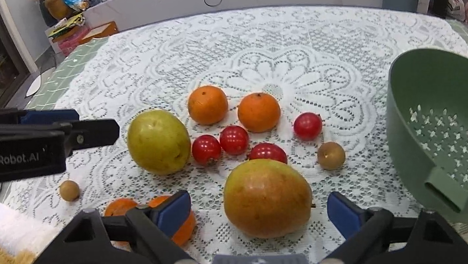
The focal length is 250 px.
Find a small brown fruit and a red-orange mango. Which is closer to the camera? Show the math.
Small brown fruit: pixel (331, 156), depth ≈ 21.8 cm
Red-orange mango: pixel (267, 197), depth ≈ 16.3 cm
Compare the depths: 16.3 < 21.8
Closer: red-orange mango
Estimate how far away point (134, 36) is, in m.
0.53
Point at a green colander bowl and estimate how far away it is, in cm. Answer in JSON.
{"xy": [461, 138], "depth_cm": 23.2}
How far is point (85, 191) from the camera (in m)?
0.24
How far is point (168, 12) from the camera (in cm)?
160.5
